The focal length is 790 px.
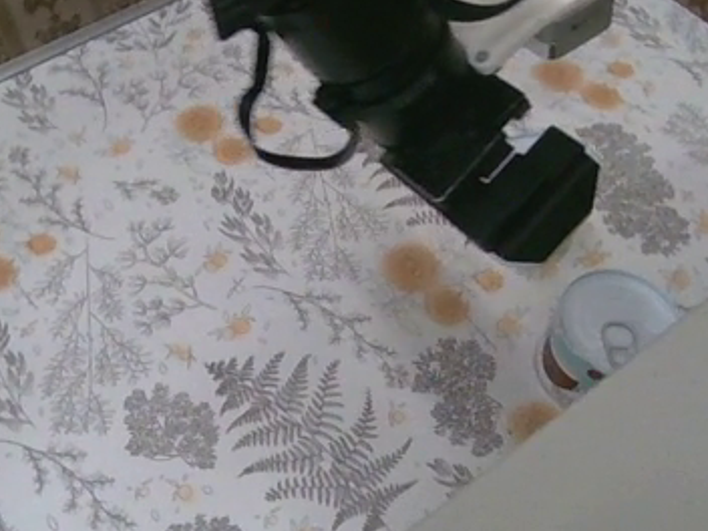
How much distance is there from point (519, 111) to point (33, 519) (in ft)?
1.21

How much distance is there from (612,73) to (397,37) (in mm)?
447

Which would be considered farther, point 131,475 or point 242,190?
point 242,190

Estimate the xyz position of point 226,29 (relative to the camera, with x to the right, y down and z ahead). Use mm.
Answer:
(-45, -82, 275)

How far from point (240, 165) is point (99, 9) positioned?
288 millimetres

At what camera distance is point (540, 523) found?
13.0cm

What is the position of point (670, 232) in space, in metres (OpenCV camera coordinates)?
(0.235, -0.024, 0.602)

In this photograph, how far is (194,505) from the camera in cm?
47.3

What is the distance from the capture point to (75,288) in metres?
0.56

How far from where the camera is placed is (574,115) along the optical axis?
66.4cm

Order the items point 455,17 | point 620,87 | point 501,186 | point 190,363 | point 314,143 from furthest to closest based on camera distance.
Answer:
point 620,87 > point 314,143 > point 190,363 > point 501,186 > point 455,17

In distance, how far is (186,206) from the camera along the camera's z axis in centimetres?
60.0

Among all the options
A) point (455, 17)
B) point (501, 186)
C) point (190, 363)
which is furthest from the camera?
point (190, 363)

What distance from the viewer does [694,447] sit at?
0.455 feet

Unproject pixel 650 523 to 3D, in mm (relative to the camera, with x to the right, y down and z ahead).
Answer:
(49, 43, 131)

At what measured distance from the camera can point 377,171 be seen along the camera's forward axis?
62.4cm

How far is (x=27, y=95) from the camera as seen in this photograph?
25.92 inches

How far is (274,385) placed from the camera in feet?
1.71

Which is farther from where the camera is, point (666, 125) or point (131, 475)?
point (666, 125)

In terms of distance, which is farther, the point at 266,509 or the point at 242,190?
the point at 242,190

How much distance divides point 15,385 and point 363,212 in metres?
0.28

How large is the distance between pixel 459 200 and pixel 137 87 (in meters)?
0.40

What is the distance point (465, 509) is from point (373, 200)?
1.593ft
